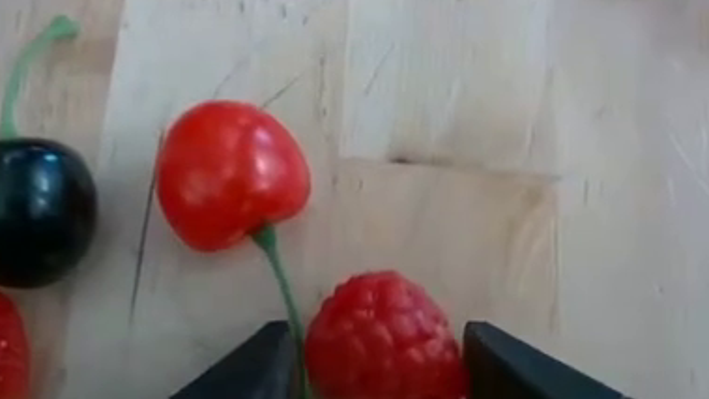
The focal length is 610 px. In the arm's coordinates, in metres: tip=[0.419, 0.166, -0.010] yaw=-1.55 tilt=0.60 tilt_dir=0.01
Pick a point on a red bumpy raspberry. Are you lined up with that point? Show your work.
Red bumpy raspberry: at (384, 349)
Spot straight below the gripper: (390, 358)
Gap right in the picture ≈ -0.003 m
Gap up in the picture ≈ 0.000 m
Picture right, in the arm's axes = (cos(yaw), sin(yaw)) = (cos(-1.55), sin(-1.55)) = (0.021, -1.000)
Picture up, in the arm's axes = (-sin(yaw), cos(yaw)) = (1.000, 0.021)
Move = gap right × picture right + gap up × picture up = -0.003 × (0.021, -1.000) + 0.000 × (1.000, 0.021) = (0.000, 0.003) m
New position = tip + move = (0.419, 0.166) + (0.000, 0.003) = (0.419, 0.169) m
Length of the move = √(0.000² + 0.003²) = 0.003 m
Lined up (within 0.02 m)? 0.003 < 0.02, so yes
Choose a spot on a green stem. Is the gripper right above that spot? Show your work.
Green stem: at (275, 270)
Spot straight below the gripper: (390, 358)
Gap right in the picture ≈ -0.021 m
Gap up in the picture ≈ 0.015 m
Picture right, in the arm's axes = (cos(yaw), sin(yaw)) = (cos(-1.55), sin(-1.55)) = (0.021, -1.000)
Picture up, in the arm's axes = (-sin(yaw), cos(yaw)) = (1.000, 0.021)
Move = gap right × picture right + gap up × picture up = -0.021 × (0.021, -1.000) + 0.015 × (1.000, 0.021) = (0.015, 0.021) m
New position = tip + move = (0.419, 0.166) + (0.015, 0.021) = (0.434, 0.187) m
Length of the move = √(0.015² + 0.021²) = 0.026 m
Lined up (within 0.02 m)? 0.026 ≥ 0.02, so no
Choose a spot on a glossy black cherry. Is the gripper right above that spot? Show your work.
Glossy black cherry: at (17, 210)
Spot straight below the gripper: (390, 358)
Gap right in the picture ≈ -0.060 m
Gap up in the picture ≈ 0.021 m
Picture right, in the arm's axes = (cos(yaw), sin(yaw)) = (cos(-1.55), sin(-1.55)) = (0.021, -1.000)
Picture up, in the arm's axes = (-sin(yaw), cos(yaw)) = (1.000, 0.021)
Move = gap right × picture right + gap up × picture up = -0.060 × (0.021, -1.000) + 0.021 × (1.000, 0.021) = (0.020, 0.060) m
New position = tip + move = (0.419, 0.166) + (0.020, 0.060) = (0.439, 0.226) m
Length of the move = √(0.020² + 0.060²) = 0.063 m
Lined up (within 0.02 m)? 0.063 ≥ 0.02, so no
